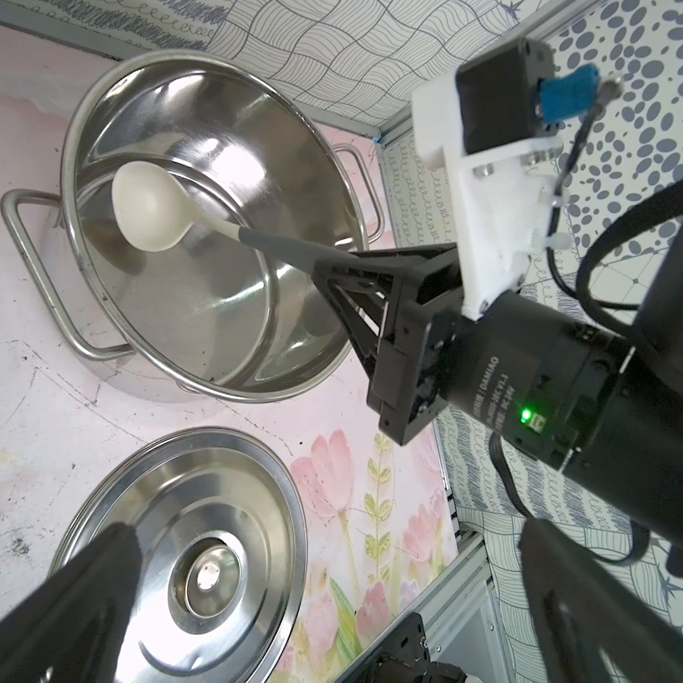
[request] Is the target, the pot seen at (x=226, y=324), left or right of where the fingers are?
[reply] Left.
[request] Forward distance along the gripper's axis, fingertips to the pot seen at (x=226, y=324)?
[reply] 35.3 cm.
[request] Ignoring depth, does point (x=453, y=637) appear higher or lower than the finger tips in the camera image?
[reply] Lower.
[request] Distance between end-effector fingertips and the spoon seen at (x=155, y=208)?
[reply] 35.4 cm.
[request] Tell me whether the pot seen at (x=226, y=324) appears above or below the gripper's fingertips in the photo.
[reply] Above.
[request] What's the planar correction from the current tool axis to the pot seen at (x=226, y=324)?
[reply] 11.9 cm to the left and 13.2 cm down.
